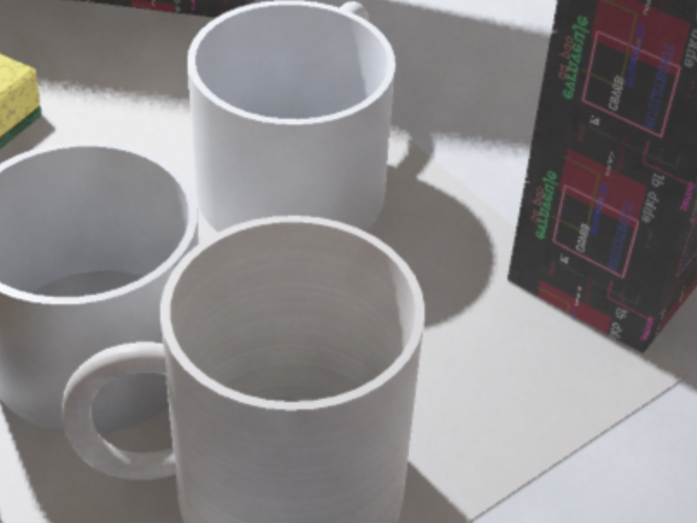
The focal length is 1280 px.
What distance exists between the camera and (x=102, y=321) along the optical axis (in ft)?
1.534

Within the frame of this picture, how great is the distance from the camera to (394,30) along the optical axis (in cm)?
71.7

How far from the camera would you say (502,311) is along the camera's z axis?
567mm

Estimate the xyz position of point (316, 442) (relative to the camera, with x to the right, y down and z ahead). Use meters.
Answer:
(-0.010, 0.058, 0.408)

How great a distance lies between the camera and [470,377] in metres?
0.539

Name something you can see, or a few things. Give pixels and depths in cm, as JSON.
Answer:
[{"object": "box", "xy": [659, 69], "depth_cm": 46.2}, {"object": "mug", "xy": [73, 249], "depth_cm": 55.7}]

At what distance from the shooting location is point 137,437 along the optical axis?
1.677 ft

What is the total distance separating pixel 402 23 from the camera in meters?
0.723

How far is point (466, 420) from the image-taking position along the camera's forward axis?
52.3 centimetres

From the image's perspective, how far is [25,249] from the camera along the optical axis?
0.541 meters
